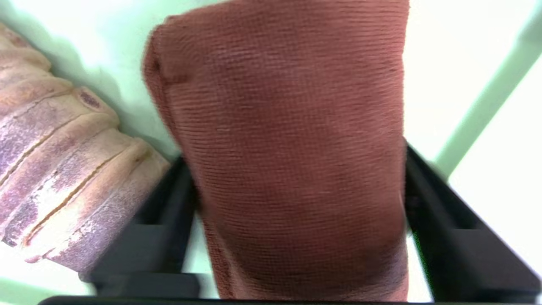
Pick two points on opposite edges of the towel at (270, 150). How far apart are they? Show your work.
True size ≈ 6.8 cm
Edge pixels: (182, 150), (404, 150)
Apparent size = 404 - 182 = 222 px
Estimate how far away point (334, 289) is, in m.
0.087
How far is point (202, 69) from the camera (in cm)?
7.1
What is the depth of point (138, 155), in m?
0.108
